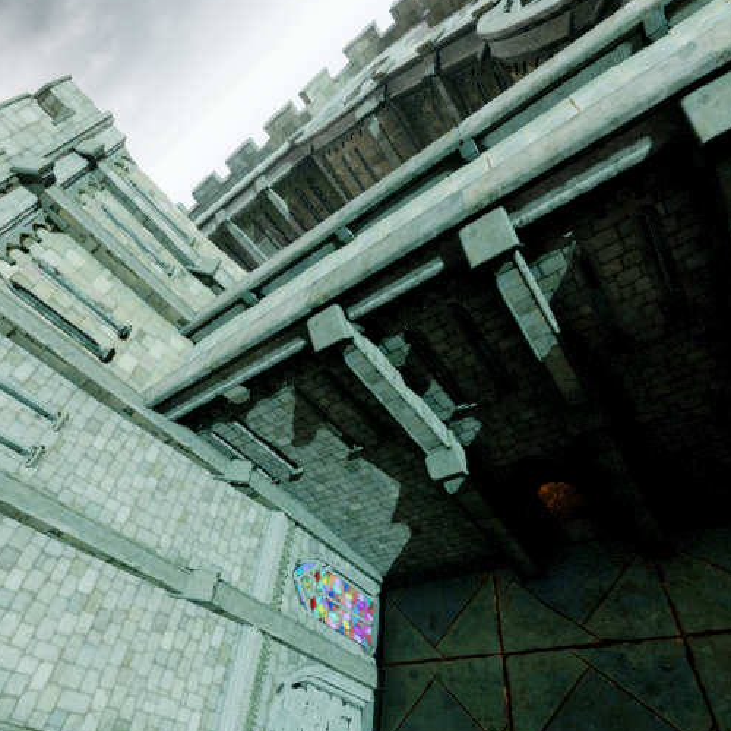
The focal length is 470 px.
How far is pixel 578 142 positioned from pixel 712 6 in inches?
164

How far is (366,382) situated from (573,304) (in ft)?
13.6

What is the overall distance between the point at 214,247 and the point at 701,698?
722 inches

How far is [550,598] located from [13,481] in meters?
13.1

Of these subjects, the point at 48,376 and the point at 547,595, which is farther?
the point at 547,595

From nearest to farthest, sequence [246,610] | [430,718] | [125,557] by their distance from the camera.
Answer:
[125,557] → [246,610] → [430,718]

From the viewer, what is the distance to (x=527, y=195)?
291 inches

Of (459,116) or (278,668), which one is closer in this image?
(278,668)

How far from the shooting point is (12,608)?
7.59 meters

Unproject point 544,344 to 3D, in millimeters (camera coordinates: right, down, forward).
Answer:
(3281, -365, 8851)

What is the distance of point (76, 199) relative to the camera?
1266 cm

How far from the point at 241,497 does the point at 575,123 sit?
11096 mm

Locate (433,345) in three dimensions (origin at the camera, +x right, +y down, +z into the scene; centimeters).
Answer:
(136, -38, 965)

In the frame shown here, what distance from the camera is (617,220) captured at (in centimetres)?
778

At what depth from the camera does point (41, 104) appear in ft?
44.5

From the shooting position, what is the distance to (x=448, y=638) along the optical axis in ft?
44.3

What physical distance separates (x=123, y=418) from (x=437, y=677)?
11.2 metres

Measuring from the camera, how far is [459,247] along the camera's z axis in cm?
802

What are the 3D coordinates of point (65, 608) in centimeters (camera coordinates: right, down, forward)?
(-566, 458, 821)

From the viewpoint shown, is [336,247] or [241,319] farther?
[241,319]

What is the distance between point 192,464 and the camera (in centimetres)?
1192

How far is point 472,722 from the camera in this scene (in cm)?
1164

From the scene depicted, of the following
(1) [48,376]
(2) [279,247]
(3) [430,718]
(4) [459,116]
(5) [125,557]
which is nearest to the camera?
(5) [125,557]
